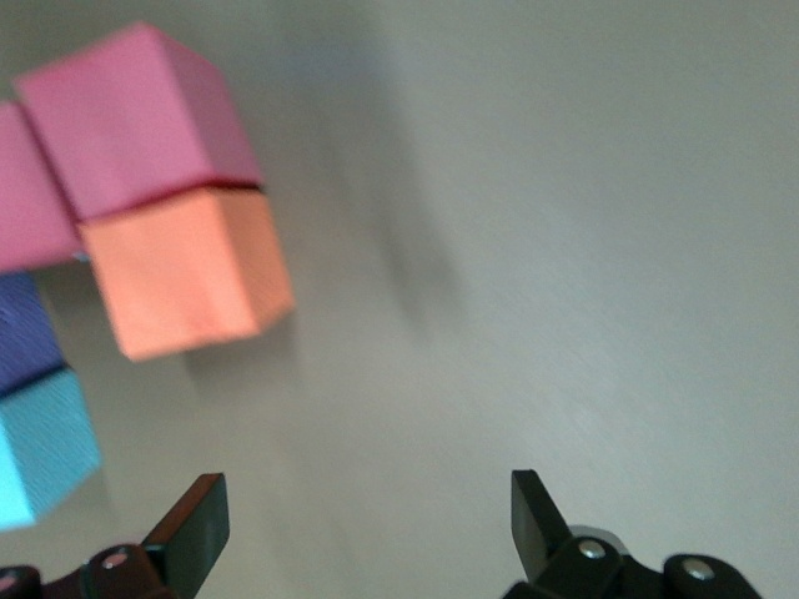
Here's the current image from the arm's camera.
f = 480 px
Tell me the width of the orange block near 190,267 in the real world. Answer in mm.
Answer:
about 83 millimetres
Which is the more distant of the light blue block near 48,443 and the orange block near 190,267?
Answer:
the light blue block
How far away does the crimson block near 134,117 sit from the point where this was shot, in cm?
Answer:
about 18.9 centimetres
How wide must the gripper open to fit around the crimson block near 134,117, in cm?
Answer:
about 8.3 centimetres
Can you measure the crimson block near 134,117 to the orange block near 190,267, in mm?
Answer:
about 62 millimetres
